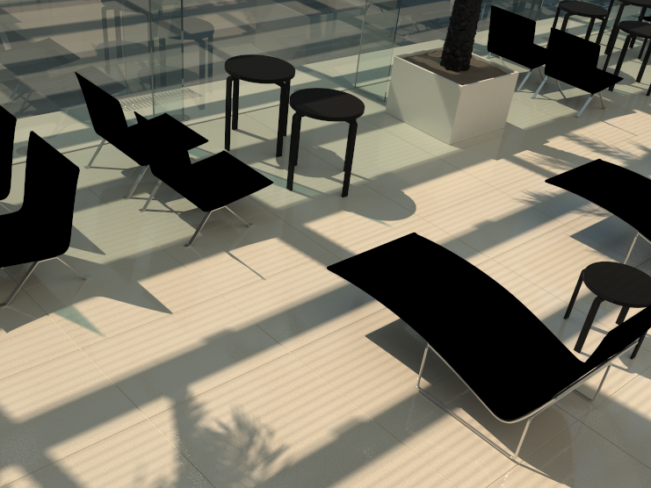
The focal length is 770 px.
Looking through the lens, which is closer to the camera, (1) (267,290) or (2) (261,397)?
(2) (261,397)

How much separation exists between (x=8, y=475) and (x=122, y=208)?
120 inches

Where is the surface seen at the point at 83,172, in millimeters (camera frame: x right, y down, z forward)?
(-2207, -633, 7181)

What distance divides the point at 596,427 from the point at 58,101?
211 inches

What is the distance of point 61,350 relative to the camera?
503 cm

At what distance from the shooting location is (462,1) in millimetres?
8534

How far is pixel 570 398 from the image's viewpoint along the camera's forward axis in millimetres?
5160

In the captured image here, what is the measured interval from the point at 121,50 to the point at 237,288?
2876 millimetres

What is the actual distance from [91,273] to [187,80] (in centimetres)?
293

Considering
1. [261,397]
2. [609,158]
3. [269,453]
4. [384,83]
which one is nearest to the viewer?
[269,453]

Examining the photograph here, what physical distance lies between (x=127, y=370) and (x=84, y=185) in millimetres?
2587

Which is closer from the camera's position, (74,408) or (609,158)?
(74,408)

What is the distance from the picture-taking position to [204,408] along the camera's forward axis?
4.69 metres

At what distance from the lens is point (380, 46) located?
932cm

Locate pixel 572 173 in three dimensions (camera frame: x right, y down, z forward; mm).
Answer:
(2288, -639, 7287)

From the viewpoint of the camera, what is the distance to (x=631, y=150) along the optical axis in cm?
913

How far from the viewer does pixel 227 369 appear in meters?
5.04

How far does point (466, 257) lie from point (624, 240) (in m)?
1.69

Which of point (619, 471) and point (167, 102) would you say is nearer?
point (619, 471)

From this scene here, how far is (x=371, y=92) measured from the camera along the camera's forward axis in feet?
31.6

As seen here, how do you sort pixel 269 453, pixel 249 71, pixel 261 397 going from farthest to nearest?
pixel 249 71
pixel 261 397
pixel 269 453

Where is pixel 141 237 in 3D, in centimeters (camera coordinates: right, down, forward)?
(-150, -4, 634)

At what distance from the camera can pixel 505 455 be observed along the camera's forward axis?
15.1 feet
